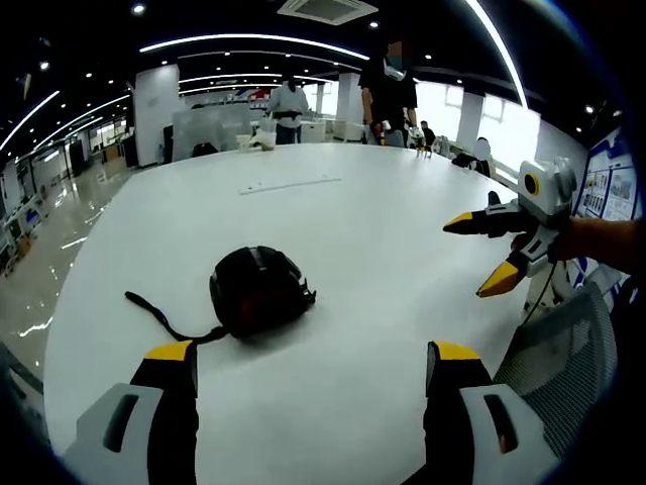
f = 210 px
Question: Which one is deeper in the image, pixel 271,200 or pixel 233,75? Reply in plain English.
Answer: Pixel 233,75, I'd say.

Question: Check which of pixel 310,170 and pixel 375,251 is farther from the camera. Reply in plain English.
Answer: Pixel 310,170 is the farther one.

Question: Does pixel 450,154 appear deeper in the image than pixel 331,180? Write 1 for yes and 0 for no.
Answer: 1

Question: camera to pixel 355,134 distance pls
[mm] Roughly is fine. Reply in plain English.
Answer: 5283 millimeters.

